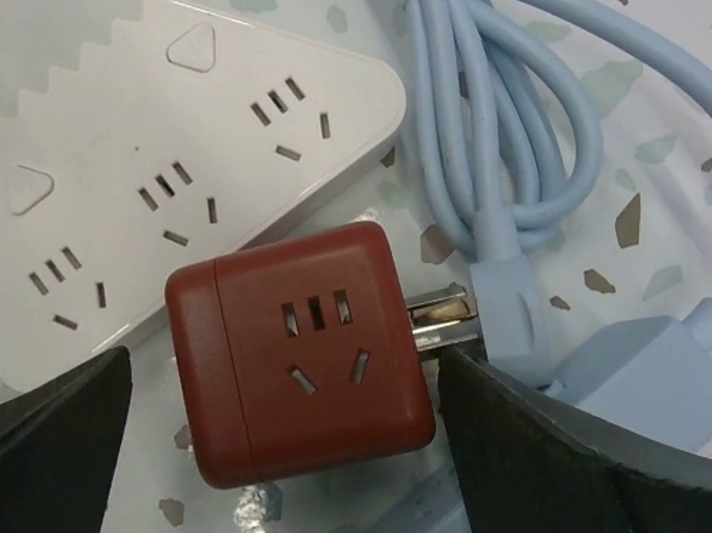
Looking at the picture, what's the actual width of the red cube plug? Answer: 2.2 inches, roughly.
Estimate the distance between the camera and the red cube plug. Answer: Estimated at 5.1 inches.
